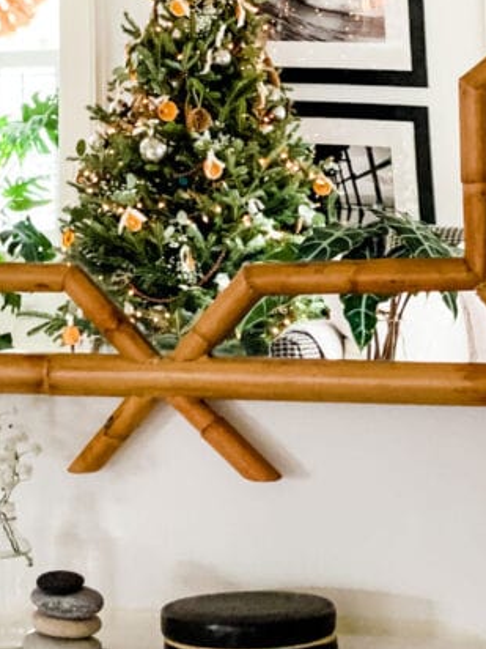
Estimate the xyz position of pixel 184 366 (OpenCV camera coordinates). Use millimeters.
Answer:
(-49, 35, 1598)

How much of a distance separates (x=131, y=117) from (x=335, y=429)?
1.02ft

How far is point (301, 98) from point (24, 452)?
16.4 inches

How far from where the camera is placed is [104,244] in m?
1.62

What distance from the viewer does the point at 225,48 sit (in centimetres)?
156

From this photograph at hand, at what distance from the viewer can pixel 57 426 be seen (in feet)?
5.59

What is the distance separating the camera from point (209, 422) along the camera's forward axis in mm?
1606

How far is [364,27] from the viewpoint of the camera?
1.53m

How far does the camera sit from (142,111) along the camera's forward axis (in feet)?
5.19

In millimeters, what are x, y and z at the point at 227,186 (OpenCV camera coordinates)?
(-13, -113, 1563)

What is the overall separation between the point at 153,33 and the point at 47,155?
0.14 meters

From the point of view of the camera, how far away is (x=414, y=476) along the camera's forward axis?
1.59 m

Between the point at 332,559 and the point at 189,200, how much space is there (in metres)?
0.33

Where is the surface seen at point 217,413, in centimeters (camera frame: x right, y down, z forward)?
(-2, 8, 163)

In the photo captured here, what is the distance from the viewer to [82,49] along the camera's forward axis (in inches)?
63.3

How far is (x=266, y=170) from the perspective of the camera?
5.11ft

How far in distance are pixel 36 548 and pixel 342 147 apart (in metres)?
0.47

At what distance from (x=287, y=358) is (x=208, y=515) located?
170 mm
